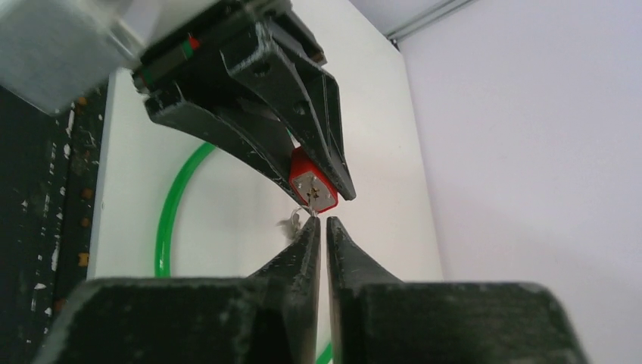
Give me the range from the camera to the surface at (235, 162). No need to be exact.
It's roughly 36cm from the lens.

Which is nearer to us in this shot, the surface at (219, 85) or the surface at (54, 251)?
The surface at (219, 85), it seems.

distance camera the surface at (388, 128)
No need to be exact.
It's about 71cm away.

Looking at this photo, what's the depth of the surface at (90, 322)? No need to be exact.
Its depth is about 3cm.

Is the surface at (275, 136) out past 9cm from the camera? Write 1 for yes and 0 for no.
1

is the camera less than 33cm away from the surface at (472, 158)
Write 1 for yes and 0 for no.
0

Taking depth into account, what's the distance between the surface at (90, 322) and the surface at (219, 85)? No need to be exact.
My estimate is 14cm.

